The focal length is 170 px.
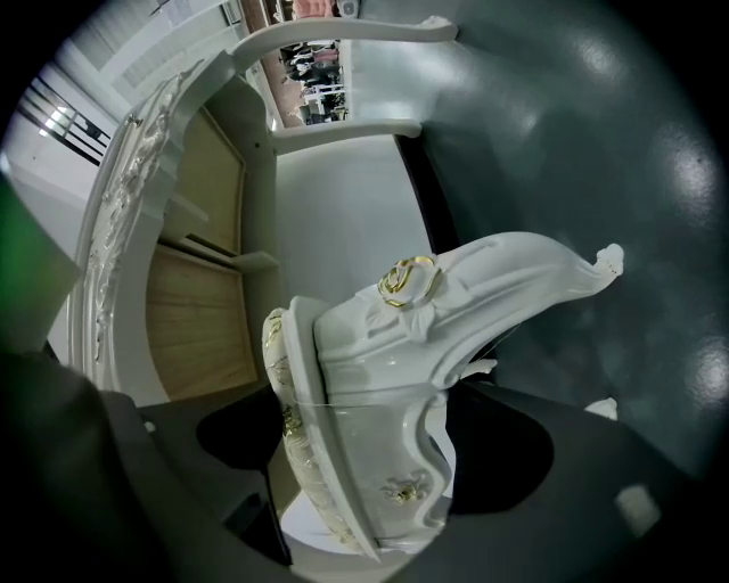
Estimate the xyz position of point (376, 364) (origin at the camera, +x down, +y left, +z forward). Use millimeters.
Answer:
(34, -5, 80)

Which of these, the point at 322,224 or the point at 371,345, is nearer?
the point at 371,345

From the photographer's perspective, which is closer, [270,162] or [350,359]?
[350,359]

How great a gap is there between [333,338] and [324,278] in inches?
15.12

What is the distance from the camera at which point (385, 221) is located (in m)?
0.47

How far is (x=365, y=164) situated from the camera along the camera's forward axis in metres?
0.49

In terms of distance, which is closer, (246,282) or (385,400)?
(385,400)

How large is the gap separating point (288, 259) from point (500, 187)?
0.57m

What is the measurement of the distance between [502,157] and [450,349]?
0.45 metres

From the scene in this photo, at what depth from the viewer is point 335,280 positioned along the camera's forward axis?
17.67 inches

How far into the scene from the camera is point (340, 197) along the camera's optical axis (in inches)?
18.76

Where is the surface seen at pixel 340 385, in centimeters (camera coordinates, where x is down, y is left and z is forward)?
(4.7, 1.3, 8.2)

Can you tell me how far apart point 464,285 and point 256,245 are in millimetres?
428

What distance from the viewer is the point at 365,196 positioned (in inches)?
18.76

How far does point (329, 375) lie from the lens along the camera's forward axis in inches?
3.30

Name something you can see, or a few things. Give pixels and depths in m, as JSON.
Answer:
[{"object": "stool", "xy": [387, 341], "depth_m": 0.076}]

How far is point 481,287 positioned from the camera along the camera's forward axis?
7.0cm

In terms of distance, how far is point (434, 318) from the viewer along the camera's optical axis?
0.234 ft
